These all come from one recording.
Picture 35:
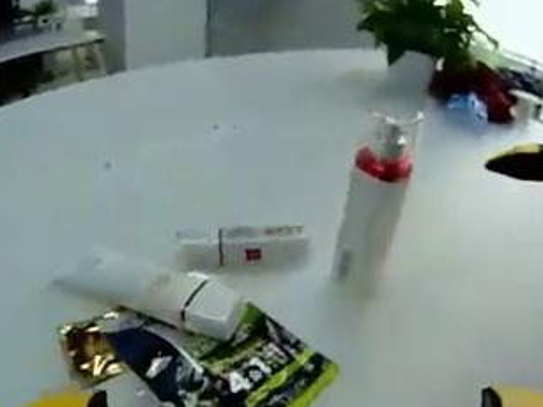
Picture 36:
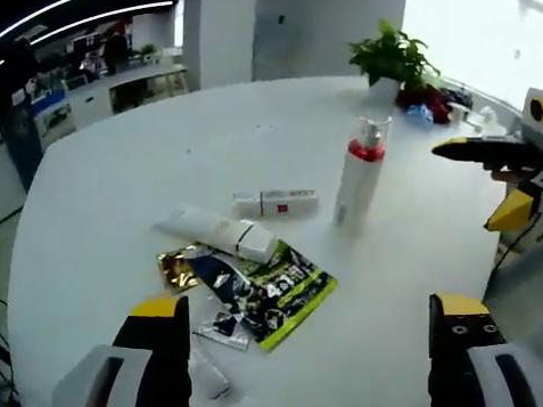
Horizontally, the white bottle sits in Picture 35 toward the right.
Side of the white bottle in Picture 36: right.
